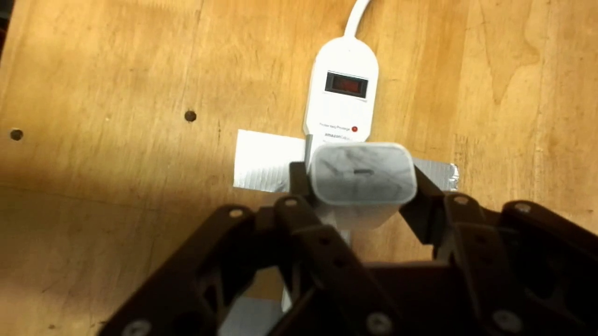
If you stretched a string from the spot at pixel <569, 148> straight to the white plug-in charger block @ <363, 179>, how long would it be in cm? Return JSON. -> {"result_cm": 27.4}
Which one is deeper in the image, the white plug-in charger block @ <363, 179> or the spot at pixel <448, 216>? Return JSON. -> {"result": "white plug-in charger block @ <363, 179>"}
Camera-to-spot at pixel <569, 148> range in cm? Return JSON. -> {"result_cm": 30.9}
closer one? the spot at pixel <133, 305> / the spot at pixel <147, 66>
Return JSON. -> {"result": "spot at pixel <133, 305>"}
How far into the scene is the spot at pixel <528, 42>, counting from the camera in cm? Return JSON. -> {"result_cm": 31.4}
